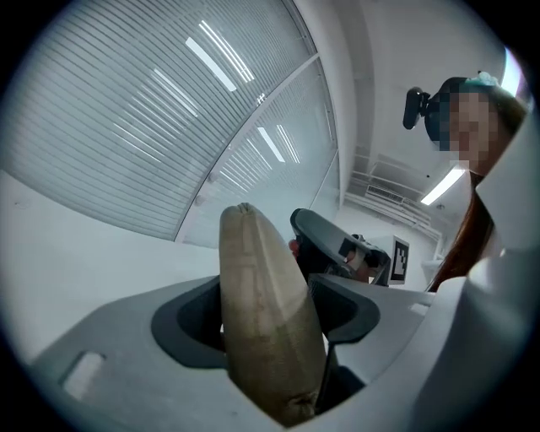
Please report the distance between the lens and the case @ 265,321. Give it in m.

0.061 metres.

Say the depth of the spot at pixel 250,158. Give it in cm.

54.2 centimetres.

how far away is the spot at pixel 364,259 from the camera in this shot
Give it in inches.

5.4 inches.

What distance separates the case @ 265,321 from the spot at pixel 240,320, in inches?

0.6 inches.

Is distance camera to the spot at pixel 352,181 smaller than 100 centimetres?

No.

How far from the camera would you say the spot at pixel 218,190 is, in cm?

48.3 centimetres.

